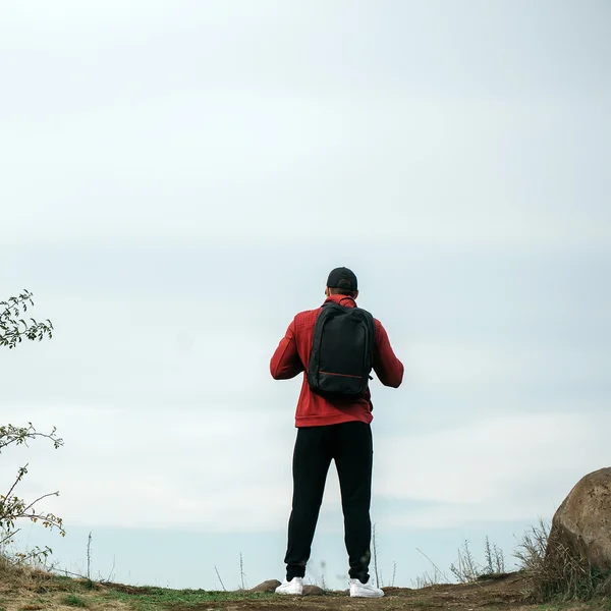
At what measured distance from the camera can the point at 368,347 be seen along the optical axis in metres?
8.97

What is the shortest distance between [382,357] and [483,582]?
2.76 m

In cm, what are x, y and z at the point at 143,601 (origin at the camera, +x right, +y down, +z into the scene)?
(-135, 247, 835)

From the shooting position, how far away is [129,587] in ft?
31.2

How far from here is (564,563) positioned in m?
8.16

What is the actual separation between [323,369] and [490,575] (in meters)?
3.22

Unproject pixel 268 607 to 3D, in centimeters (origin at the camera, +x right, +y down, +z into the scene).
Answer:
(-30, 245, 812)

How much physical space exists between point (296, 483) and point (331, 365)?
1.20 m

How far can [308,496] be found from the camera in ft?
29.9

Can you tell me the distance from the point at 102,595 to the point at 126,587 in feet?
2.83

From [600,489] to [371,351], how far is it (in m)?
2.27

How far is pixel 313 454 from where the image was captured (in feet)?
29.8

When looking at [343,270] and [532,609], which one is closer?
[532,609]

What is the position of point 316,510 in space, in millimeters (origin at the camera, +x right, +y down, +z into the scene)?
(98, 1875, 9156)

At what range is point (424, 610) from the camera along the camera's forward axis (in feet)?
27.1

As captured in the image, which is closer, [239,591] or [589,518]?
[589,518]

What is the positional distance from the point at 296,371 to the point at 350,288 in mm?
921

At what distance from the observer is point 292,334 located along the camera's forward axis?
30.2 ft

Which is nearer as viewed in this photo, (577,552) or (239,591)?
(577,552)

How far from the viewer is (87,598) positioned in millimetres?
8266

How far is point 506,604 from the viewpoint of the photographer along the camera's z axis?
27.9ft
